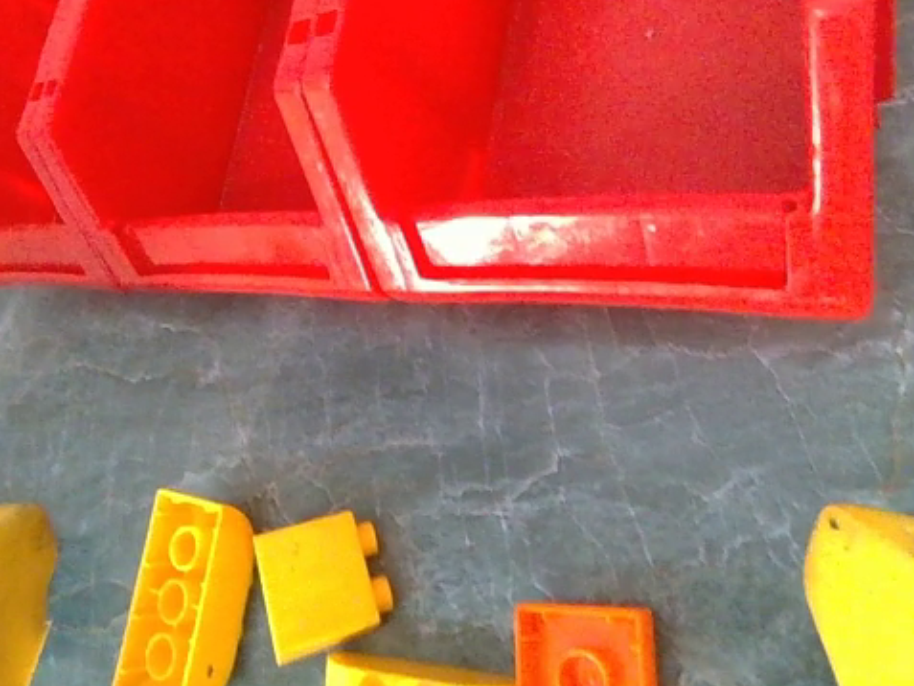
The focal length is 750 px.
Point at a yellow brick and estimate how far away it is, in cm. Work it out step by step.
Position in the image: (326, 600)
Edges: (307, 521), (338, 642)
Size in pixels = √((338 − 307)² + (642 − 521)²) = 125 px
Actual size ≈ 3.3 cm
Distance from the camera = focal length × actual size / size in pixels = 750 × 3.3 / 125 = 19.8 cm
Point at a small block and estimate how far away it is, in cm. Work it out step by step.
Position in the image: (585, 658)
Edges: (518, 664), (656, 664)
Size in pixels = 656 − 518 = 138 px
Actual size ≈ 3.3 cm
Distance from the camera = focal length × actual size / size in pixels = 750 × 3.3 / 138 = 17.9 cm
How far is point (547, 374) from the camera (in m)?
0.21
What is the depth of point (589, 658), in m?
0.17
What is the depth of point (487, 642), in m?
0.20
